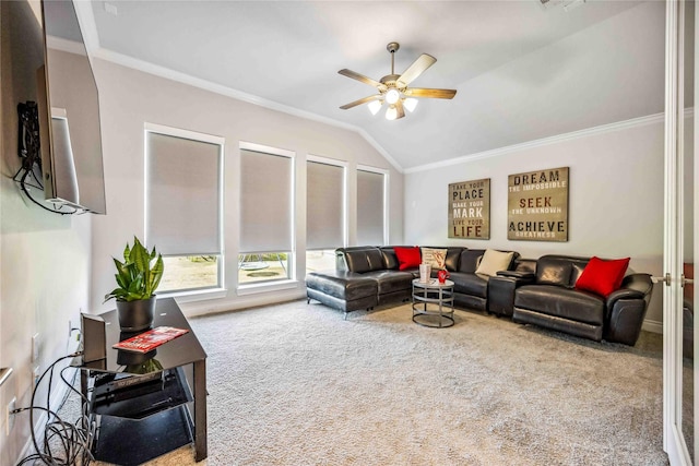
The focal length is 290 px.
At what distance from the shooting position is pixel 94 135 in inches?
89.1

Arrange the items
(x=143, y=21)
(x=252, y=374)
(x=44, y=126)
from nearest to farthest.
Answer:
(x=44, y=126) < (x=252, y=374) < (x=143, y=21)

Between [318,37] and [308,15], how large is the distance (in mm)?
318

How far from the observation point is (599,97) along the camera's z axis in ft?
11.5

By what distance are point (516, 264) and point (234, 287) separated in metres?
4.19

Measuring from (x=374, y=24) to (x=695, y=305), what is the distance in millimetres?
2988

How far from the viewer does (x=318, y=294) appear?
4.32m

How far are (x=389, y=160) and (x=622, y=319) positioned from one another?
15.1 feet

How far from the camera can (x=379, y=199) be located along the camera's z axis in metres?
6.30

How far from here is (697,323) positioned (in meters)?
1.13

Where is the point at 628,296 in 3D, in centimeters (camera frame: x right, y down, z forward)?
(269, 61, 283)

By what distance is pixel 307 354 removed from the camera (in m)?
2.80

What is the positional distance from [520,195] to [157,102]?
5332mm

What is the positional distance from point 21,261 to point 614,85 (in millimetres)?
5295

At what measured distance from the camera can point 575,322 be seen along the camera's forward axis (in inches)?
121

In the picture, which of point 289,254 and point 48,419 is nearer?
point 48,419

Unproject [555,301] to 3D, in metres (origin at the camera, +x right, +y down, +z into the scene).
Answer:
(2.25, 0.75, 3.21)

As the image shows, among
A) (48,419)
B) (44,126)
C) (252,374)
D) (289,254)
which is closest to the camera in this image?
(44,126)

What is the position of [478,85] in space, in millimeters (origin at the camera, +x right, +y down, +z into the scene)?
(1722, -1962, 3912)

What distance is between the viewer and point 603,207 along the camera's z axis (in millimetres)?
3904

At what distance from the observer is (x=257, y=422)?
180 centimetres

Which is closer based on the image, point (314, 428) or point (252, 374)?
point (314, 428)

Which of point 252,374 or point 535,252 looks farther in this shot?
point 535,252
